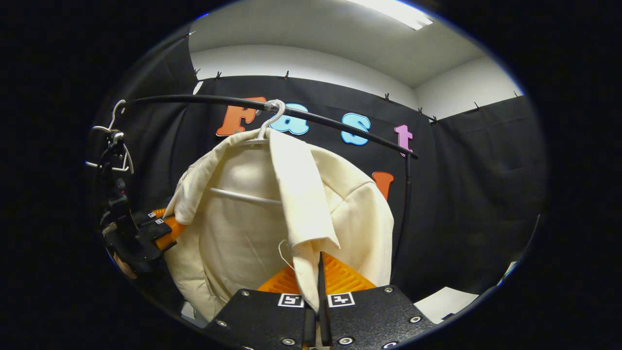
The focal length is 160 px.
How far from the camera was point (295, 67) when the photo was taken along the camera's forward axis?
1291mm

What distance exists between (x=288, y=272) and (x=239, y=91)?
1.175m

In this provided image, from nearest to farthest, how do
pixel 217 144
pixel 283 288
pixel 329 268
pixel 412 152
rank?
pixel 283 288 → pixel 329 268 → pixel 412 152 → pixel 217 144

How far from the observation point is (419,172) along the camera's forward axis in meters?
0.953

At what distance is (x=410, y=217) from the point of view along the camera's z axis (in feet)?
2.977

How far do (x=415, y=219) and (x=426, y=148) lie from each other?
636 millimetres

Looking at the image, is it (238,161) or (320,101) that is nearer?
(238,161)

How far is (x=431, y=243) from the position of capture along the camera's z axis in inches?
34.04

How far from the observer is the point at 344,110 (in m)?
0.927

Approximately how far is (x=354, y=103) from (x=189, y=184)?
1.090 metres

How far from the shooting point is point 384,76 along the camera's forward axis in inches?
60.50

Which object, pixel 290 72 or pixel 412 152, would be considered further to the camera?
pixel 290 72

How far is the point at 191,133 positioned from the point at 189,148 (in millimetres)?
118

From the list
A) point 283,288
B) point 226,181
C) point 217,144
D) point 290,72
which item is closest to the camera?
point 283,288

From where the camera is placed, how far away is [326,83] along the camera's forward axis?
3.030 ft

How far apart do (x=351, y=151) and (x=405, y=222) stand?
61.2 cm

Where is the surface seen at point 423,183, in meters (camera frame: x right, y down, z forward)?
(0.836, 0.041, 0.946)

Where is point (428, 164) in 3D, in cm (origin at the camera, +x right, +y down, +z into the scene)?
(91.6, -12.6, 96.6)

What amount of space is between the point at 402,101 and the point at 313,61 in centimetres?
127.2

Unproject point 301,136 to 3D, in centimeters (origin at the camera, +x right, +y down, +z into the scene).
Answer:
(-6.5, -27.7, 87.6)

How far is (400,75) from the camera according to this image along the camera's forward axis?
4.827ft

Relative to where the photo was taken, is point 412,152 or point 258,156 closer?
point 258,156

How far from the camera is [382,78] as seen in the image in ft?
5.018
